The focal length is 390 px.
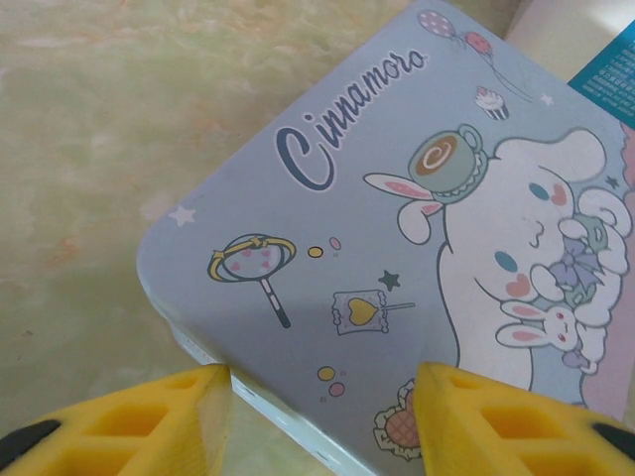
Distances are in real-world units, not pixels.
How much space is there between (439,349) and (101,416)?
76mm

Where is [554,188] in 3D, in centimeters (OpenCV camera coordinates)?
(8.3, -1.7, 13.5)

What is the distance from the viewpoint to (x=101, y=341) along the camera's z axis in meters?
0.148

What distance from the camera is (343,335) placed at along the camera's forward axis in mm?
95

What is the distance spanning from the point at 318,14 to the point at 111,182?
0.186 metres

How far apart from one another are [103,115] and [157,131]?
0.027 metres

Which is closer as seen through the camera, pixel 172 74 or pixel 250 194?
pixel 250 194

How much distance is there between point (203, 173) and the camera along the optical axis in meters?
0.191

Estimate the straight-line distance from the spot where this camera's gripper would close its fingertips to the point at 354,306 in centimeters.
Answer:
1.5

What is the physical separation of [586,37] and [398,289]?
0.791ft

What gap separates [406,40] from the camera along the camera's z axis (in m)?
0.151

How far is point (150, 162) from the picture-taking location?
0.187 metres

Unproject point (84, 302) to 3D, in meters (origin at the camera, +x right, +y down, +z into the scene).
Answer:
(-0.092, 0.026, 0.152)

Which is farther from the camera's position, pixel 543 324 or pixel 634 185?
pixel 634 185

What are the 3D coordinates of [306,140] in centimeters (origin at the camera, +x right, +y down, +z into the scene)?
(-0.3, -2.9, 11.8)

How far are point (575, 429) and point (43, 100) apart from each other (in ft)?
0.774

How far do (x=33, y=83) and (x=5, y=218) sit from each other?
0.075 metres

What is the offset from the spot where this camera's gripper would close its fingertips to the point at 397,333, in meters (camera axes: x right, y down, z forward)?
(0.019, -0.006, 0.003)

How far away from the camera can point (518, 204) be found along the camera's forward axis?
128 millimetres

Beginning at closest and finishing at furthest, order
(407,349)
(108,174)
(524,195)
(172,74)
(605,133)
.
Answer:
1. (407,349)
2. (524,195)
3. (605,133)
4. (108,174)
5. (172,74)

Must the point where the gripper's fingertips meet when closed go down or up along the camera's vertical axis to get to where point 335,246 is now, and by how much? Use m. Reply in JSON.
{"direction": "up", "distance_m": 0.027}

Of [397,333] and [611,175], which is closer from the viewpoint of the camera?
[397,333]

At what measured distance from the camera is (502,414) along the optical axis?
0.070 metres

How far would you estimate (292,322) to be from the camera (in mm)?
94

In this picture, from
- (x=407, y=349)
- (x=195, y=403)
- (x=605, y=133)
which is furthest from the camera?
(x=605, y=133)

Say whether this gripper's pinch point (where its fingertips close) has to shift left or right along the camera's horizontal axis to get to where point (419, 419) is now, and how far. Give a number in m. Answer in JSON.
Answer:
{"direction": "right", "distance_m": 0.022}

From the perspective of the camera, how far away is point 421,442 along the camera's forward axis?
8.8 centimetres
